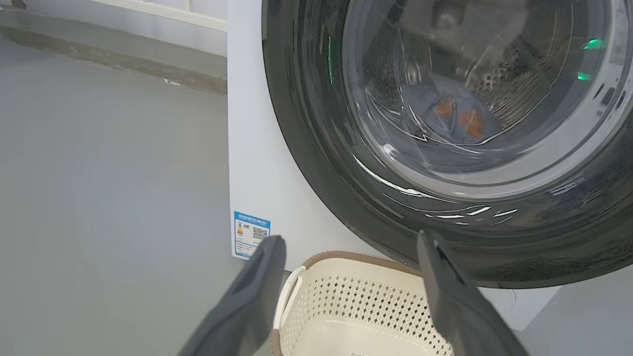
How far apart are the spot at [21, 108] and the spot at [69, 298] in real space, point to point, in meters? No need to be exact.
0.71 m

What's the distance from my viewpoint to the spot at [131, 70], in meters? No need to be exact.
1.28 m

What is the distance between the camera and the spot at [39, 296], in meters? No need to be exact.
0.56 m

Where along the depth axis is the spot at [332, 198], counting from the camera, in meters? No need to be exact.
0.46 m

